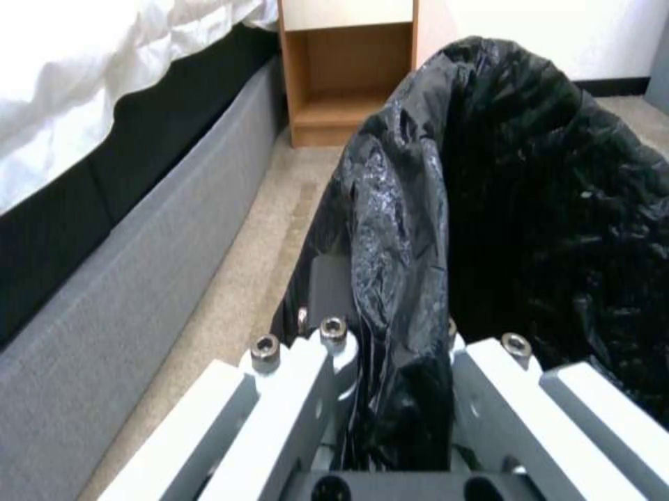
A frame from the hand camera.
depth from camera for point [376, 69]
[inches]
50.0 inches
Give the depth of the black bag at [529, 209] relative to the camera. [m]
0.193 meters
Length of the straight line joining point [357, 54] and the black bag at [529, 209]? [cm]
119.1 centimeters
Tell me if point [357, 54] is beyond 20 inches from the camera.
Yep
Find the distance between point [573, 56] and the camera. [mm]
1192 millimeters
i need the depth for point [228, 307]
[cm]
65.5 centimeters
